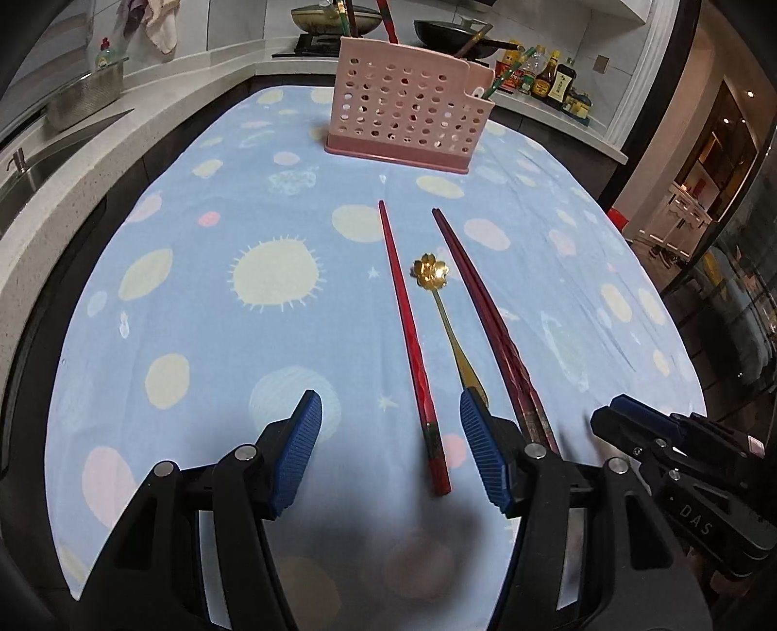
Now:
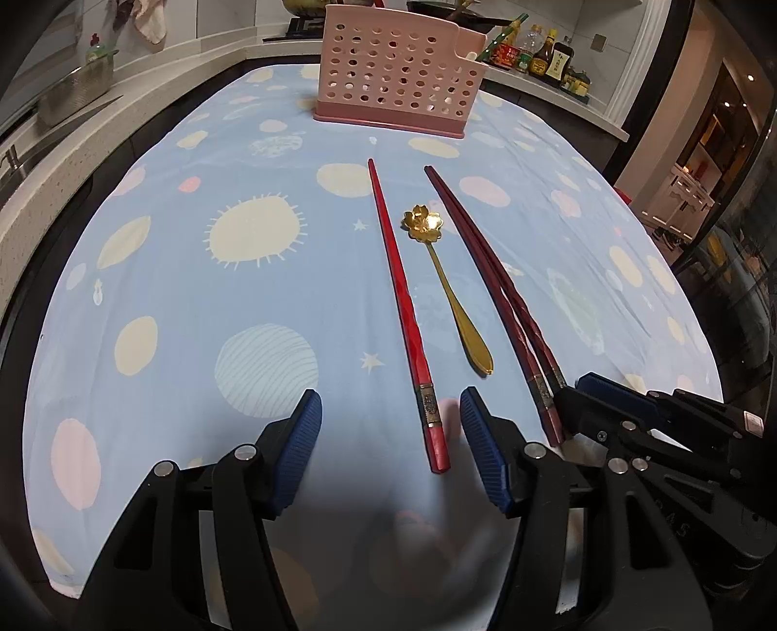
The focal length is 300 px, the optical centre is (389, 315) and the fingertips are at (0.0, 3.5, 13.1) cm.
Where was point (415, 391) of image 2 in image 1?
[423, 429]
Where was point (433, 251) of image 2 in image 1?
[439, 299]
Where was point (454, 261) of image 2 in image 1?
[458, 309]
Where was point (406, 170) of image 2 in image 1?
[415, 213]
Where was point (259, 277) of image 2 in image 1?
[283, 322]
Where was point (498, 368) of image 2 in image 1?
[492, 407]
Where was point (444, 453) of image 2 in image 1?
[446, 480]
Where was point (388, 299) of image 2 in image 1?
[400, 346]
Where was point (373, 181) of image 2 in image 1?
[384, 225]
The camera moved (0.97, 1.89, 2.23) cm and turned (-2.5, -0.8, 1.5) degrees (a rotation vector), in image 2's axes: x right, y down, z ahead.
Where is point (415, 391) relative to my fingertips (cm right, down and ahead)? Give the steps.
Same point in image 1: (423, 429)
Lens distortion: too large to triangulate
Depth by eye ≈ 13.1 cm
Right of the camera = (x − centre x) × depth ÷ focal length = (415 − 389) × 13.1 ÷ 300 = 1.1 cm
Down from the camera = (y − centre y) × depth ÷ focal length = (391 − 315) × 13.1 ÷ 300 = 3.3 cm
From the fingertips = (right, down, depth) − fingertips = (1.1, 3.3, 13.1) − (0.0, 3.5, 13.1) = (1.1, -0.2, 0.0) cm
Between the fingers? yes
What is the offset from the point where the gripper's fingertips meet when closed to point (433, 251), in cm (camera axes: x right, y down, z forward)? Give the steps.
Same point in image 1: (439, 299)
Lens distortion: small
With the camera's turn undone = (439, 299) rotated by (2.5, 0.8, -1.5) degrees = (443, 284)
Disparity in y = 284 − 251 = 33 px
Pixels from centre = 284 − 315 = -31 px
Depth = (focal length × move down − pixels from centre × move ahead) ÷ disparity = (300 × 1.89 − (-31) × 2.23) ÷ 33 = (567 − (-69.13)) ÷ 33 = 636.13 ÷ 33 = 19.3 cm
Right of the camera = (x − centre x) × depth ÷ focal length = (433 − 389) × 19.3 ÷ 300 = 2.8 cm
Down from the camera = (y − centre y) × depth ÷ focal length = (251 − 315) × 19.3 ÷ 300 = -4.1 cm
From the fingertips = (right, down, depth) − fingertips = (2.8, -4.1, 19.3) − (0.0, 3.5, 13.1) = (2.8, -7.6, 6.2) cm
Between the fingers? no
